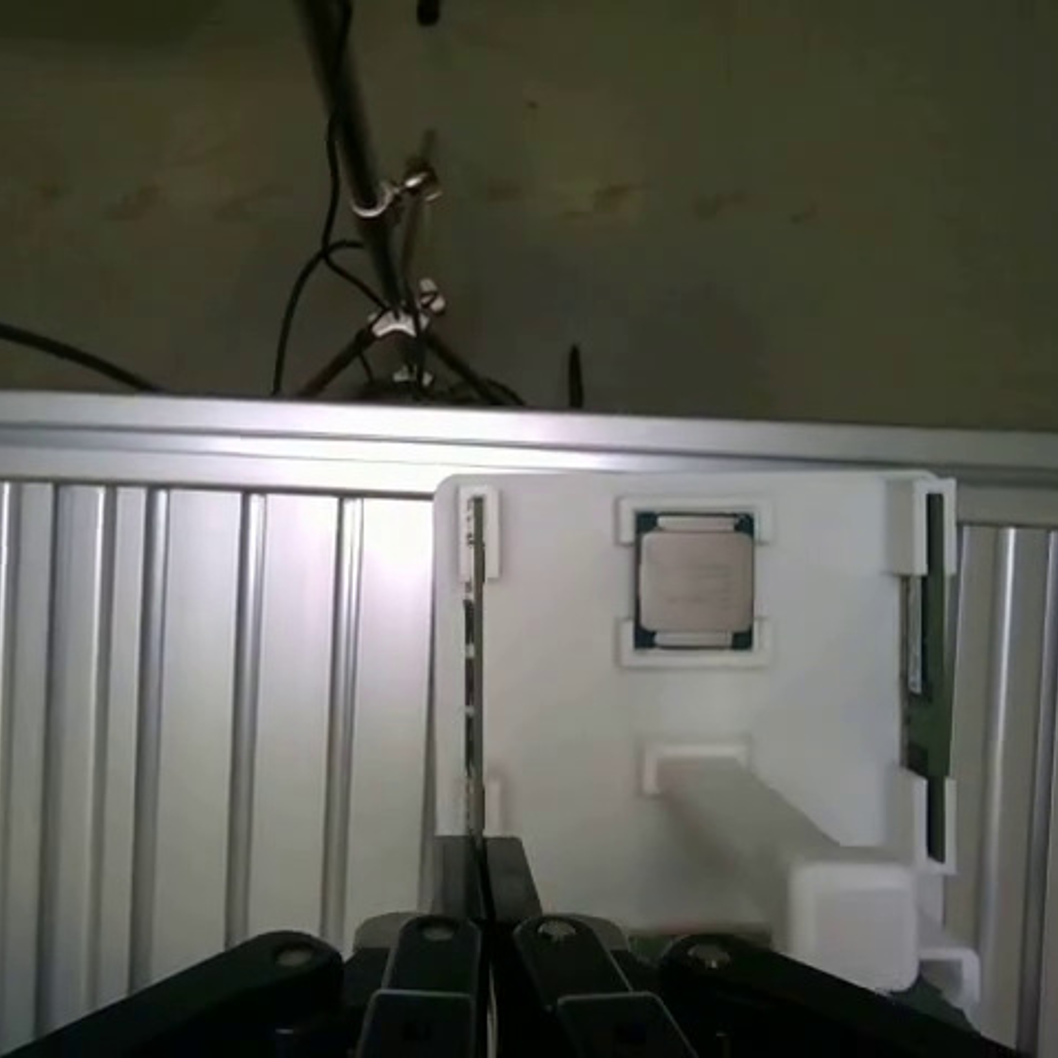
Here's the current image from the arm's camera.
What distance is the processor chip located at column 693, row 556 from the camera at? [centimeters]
Roughly 33 cm.
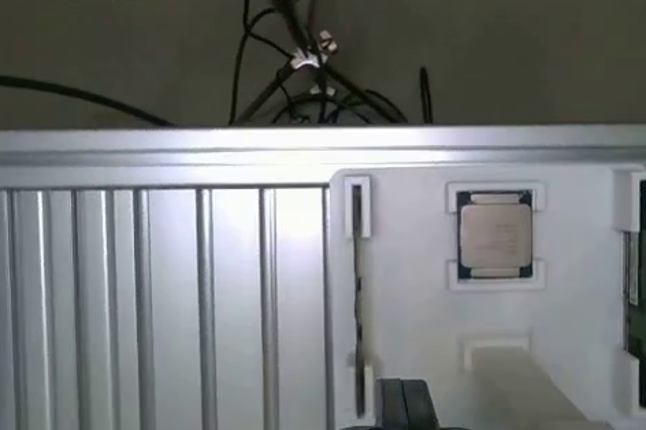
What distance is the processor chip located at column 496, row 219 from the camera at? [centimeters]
Roughly 32 cm.
